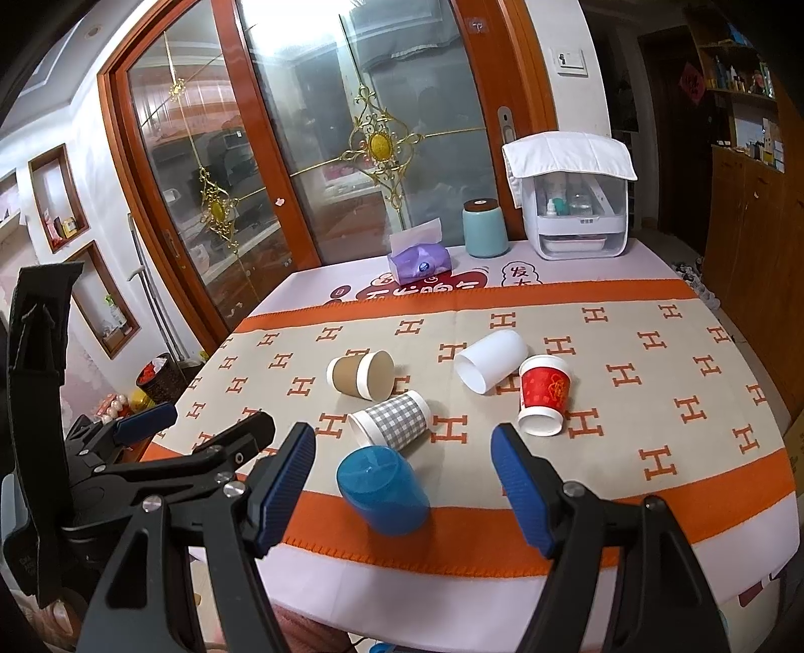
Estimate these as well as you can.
(1) If you crop this photo a little at a time from the bottom edge, which of the blue plastic cup seen at <383, 490> or the white cup seen at <490, 359> gets cut off first? Answer in JSON.
Solution: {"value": "the blue plastic cup"}
(2) Suppose the camera faces due south. Is the red cup seen at <543, 395> on the east or west side of the blue plastic cup seen at <383, 490>? Answer in JSON.
Solution: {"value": "west"}
(3) Which is horizontally closer to the left edge of the image, the white cup seen at <490, 359> or the brown paper cup seen at <361, 374>? Answer in JSON.
Solution: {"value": "the brown paper cup"}
(4) If a plate must go to the left of both the brown paper cup seen at <361, 374> and the red cup seen at <543, 395> in the image, which one must it go beside, the brown paper cup seen at <361, 374> or the red cup seen at <543, 395>? Answer in JSON.
Solution: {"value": "the brown paper cup"}
(5) Is it correct to say that the blue plastic cup seen at <383, 490> sits nearer to the camera than the grey checked paper cup seen at <389, 419>? Answer in JSON.
Solution: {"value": "yes"}
(6) Does the grey checked paper cup seen at <389, 419> fail to be nearer the camera than the blue plastic cup seen at <383, 490>? Answer in JSON.
Solution: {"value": "yes"}
